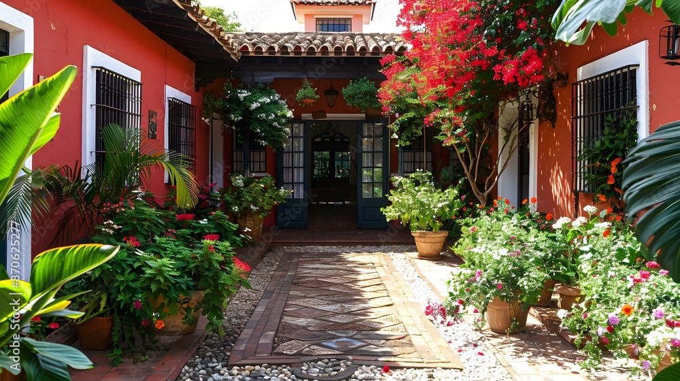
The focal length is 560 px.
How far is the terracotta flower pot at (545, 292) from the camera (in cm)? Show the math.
Edges: (552, 279), (541, 306)
True size ≈ 27.0 cm
Size in the image = √((552 - 541)² + (306 - 279)²) = 29 px
Depth = focal length · true size / size in the image = 560 · 27.0 / 29 = 521.4 cm
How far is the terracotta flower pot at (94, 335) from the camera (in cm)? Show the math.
Edges: (74, 327), (112, 327)
True size ≈ 26.7 cm
Size in the image = 112 - 74 = 38 px
Depth = focal length · true size / size in the image = 560 · 26.7 / 38 = 393.5 cm
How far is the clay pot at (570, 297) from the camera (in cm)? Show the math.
Edges: (569, 286), (569, 311)
True size ≈ 20.5 cm
Size in the image = 311 - 286 = 25 px
Depth = focal length · true size / size in the image = 560 · 20.5 / 25 = 459.2 cm
